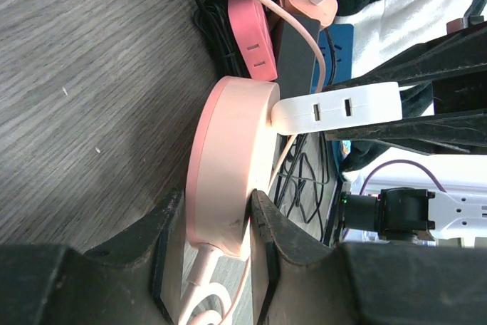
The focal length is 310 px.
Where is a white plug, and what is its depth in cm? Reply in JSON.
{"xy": [361, 105], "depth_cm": 13.0}
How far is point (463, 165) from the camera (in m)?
0.72
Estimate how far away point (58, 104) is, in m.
0.12
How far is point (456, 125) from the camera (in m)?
0.14
